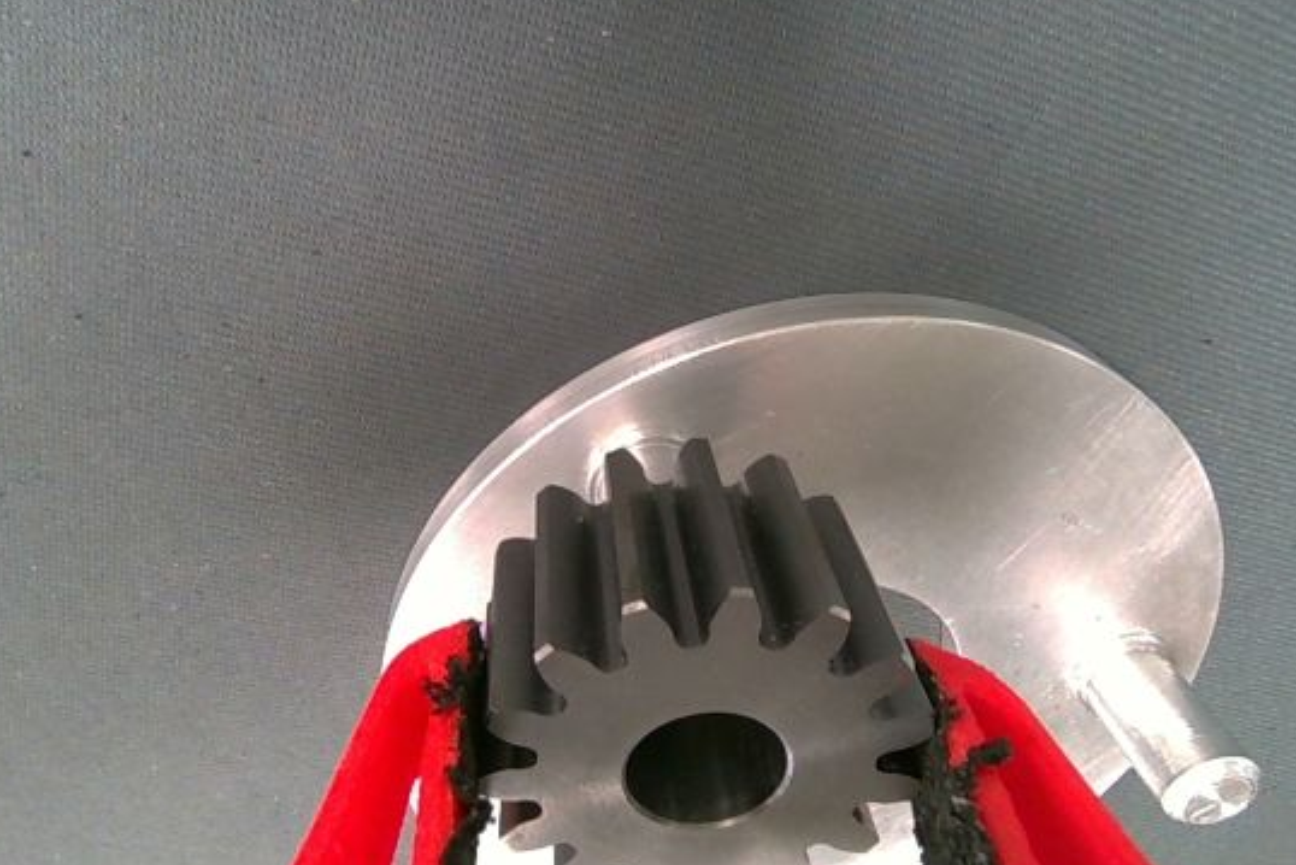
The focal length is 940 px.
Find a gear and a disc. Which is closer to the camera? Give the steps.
Gear: pixel (704, 687), depth: about 8.0 cm
Disc: pixel (1020, 490), depth: about 13.5 cm
Depths: 8.0 < 13.5
Closer to the camera: gear
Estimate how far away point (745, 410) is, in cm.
12.3
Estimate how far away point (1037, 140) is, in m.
0.116
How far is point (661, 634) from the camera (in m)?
0.077
